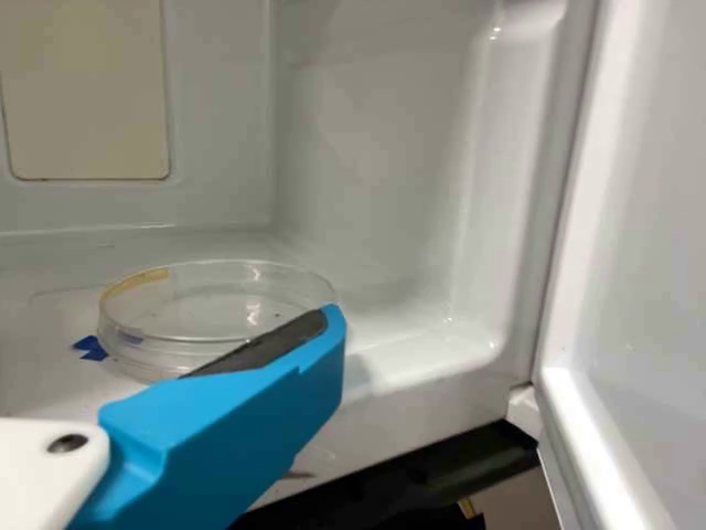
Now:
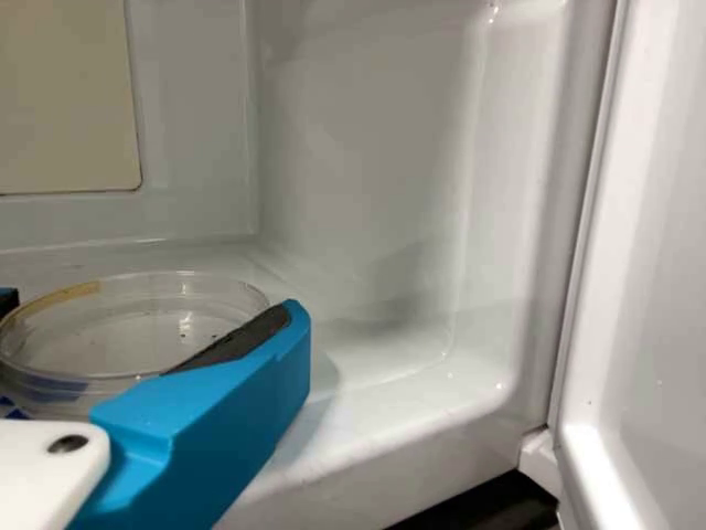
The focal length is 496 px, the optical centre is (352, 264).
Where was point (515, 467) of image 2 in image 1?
[503, 417]
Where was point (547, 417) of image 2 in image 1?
[531, 374]
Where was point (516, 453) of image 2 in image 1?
[504, 404]
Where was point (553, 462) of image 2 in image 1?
[535, 409]
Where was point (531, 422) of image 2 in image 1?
[518, 377]
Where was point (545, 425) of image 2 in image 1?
[530, 382]
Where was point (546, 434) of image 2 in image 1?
[531, 389]
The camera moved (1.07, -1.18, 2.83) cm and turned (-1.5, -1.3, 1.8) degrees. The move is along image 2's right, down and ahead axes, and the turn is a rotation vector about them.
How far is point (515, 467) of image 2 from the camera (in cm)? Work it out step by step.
In image 1: (503, 417)
Lens distortion: small
With the camera's turn undone = (503, 417) rotated by (1.5, 1.3, -1.8) degrees = (519, 399)
Disparity in y = 399 - 467 = -68 px
Pixels from centre = 399 - 264 = 135 px
Depth = (focal length * move down - pixels from centre * move ahead) / disparity = (496 * (-1.18) - 135 * 2.83) / (-68) = (-585.28 - 382.05) / (-68) = -967.33 / (-68) = 14.2 cm
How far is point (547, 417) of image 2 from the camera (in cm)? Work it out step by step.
In image 1: (531, 374)
Lens distortion: small
With the camera's turn undone = (531, 374) rotated by (1.5, 1.3, -1.8) degrees = (546, 355)
Disparity in y = 355 - 417 = -62 px
Pixels from centre = 355 - 264 = 91 px
Depth = (focal length * move down - pixels from centre * move ahead) / disparity = (496 * (-1.18) - 91 * 2.83) / (-62) = (-585.28 - 257.53) / (-62) = -842.81 / (-62) = 13.6 cm
